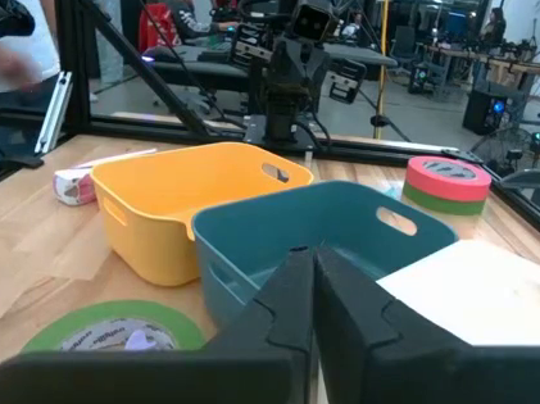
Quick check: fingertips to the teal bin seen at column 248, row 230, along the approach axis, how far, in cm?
About 25 centimeters.
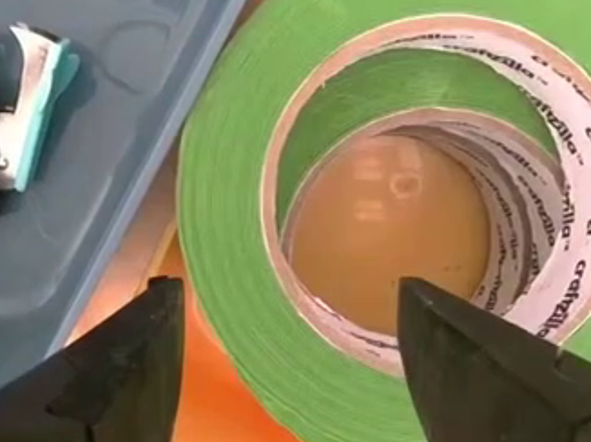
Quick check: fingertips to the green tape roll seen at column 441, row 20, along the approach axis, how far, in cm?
About 4 centimeters.
